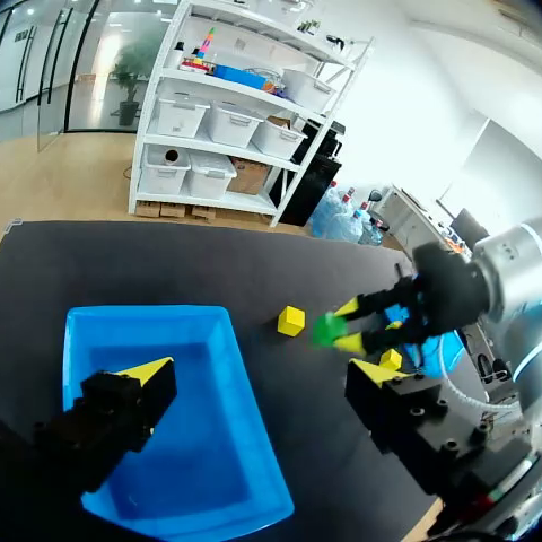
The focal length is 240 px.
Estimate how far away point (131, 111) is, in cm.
199.5
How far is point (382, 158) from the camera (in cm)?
228.7
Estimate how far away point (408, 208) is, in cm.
281.0
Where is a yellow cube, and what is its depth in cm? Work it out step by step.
Pixel: (290, 321)
Endpoints: (286, 335), (296, 307)
Span in pixels = √((296 - 286)² + (335 - 307)²) = 30 px
Real span ≈ 4.4 cm
Depth = focal length · real span / span in pixels = 240 · 4.4 / 30 = 35.2 cm
